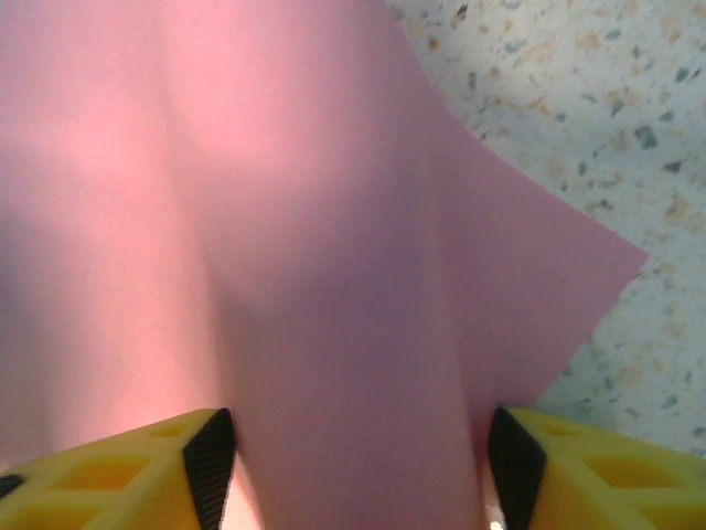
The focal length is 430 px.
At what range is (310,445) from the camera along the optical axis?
102mm

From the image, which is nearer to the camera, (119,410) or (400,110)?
(400,110)

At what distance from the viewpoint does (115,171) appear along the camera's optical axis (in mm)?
110

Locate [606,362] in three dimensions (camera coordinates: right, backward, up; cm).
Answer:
(5.2, -8.8, -1.9)

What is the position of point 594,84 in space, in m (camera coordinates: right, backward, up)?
(0.048, -0.085, 0.037)

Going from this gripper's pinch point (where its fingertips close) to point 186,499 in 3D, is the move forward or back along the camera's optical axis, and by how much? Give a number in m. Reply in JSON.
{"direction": "back", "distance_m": 0.021}

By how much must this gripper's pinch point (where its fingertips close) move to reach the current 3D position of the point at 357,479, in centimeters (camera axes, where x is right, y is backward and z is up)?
(-0.1, -0.7, -1.4)

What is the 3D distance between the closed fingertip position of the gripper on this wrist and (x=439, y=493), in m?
0.024

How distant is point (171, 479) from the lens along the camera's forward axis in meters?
0.066

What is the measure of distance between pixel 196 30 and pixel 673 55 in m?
0.100

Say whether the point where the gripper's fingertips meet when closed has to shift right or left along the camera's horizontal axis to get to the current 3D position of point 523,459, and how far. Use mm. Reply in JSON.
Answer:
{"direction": "right", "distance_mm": 29}

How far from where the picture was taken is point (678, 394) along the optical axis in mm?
86

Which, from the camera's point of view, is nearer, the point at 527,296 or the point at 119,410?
the point at 527,296

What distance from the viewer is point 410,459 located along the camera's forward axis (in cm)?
9.7

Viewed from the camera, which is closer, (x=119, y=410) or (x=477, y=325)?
(x=477, y=325)

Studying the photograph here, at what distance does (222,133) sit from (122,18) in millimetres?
40

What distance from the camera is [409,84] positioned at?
0.299 feet

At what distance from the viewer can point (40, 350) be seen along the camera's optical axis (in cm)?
11.9

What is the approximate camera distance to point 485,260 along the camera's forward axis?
90mm

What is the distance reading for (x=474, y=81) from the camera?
0.294 ft

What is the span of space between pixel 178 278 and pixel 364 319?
1.92 inches

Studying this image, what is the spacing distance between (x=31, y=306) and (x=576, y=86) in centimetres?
14.6

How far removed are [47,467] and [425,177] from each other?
0.084 metres

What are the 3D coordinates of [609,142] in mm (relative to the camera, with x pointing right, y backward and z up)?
(51, -85, 25)

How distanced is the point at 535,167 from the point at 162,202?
0.087 metres
